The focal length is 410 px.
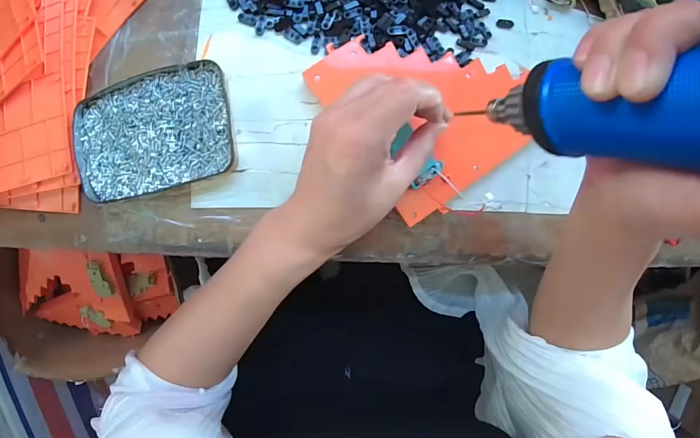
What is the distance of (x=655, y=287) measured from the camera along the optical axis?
810 mm

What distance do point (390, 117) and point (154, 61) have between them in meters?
0.214

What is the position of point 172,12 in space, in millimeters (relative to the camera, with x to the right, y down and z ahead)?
(-148, -175, 283)

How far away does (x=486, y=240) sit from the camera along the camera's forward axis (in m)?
0.327

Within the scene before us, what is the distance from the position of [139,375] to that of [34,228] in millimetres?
176

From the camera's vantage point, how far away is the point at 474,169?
11.73 inches

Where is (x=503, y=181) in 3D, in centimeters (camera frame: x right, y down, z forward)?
(12.9, -3.2, 32.2)

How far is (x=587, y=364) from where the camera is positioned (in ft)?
0.752

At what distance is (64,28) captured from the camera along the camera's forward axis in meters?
0.248

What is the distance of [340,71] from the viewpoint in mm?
278

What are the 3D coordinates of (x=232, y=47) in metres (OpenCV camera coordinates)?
(-0.093, -0.137, 0.291)

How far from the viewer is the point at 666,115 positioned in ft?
0.288

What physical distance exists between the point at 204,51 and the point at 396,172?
7.39 inches

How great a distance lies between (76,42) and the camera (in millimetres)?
257

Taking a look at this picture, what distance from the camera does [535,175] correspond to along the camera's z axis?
0.324 meters
